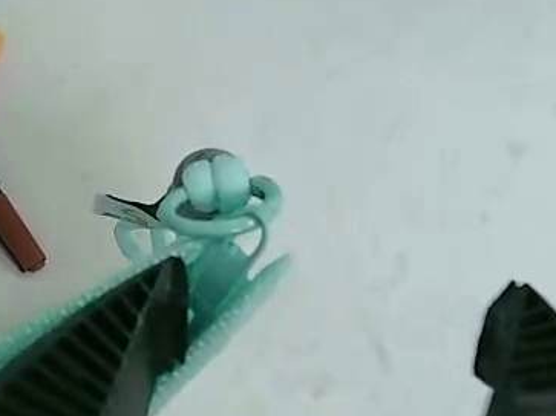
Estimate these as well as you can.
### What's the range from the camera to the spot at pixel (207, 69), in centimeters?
Roughly 33.7cm.

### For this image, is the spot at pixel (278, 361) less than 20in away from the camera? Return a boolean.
True

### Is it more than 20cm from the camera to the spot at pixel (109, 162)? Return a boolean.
True

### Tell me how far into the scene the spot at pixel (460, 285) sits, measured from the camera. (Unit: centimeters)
Roughly 32.3cm.

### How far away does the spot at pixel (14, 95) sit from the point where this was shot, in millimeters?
Roughly 326mm.

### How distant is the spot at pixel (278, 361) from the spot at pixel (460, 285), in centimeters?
Roughly 9.0cm.

